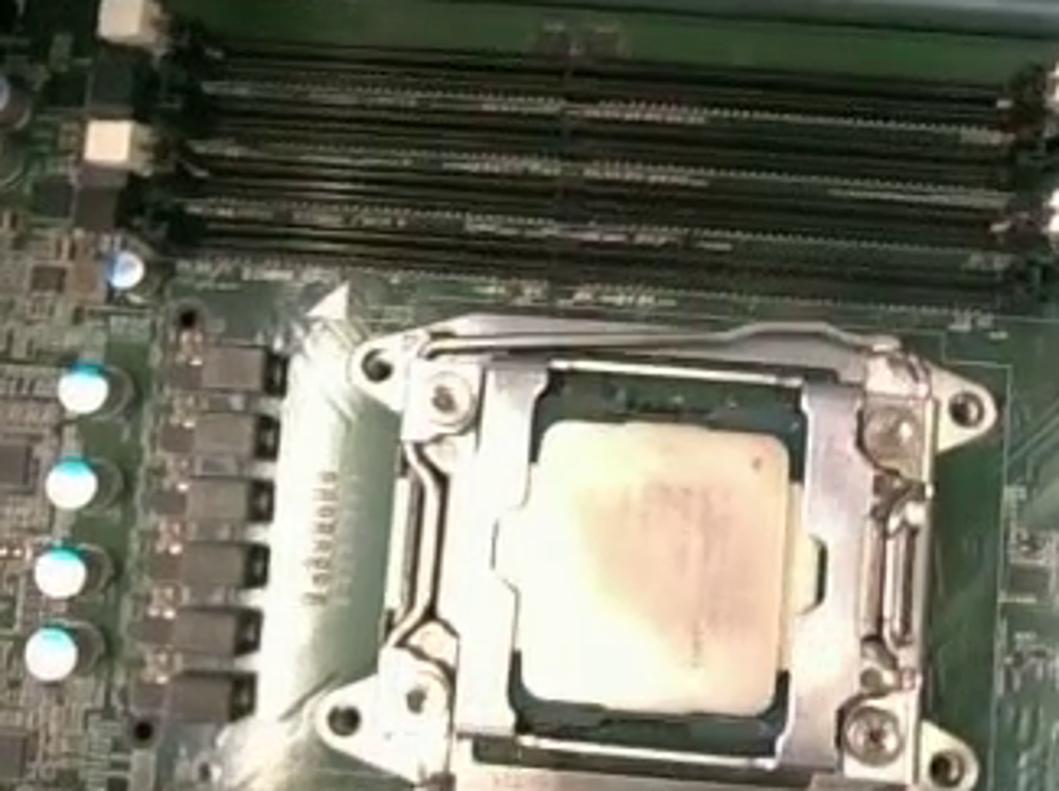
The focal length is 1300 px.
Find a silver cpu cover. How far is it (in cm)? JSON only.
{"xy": [656, 613], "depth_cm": 19.5}
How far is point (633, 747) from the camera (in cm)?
19.7
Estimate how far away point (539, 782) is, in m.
0.199
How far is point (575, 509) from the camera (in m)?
0.198
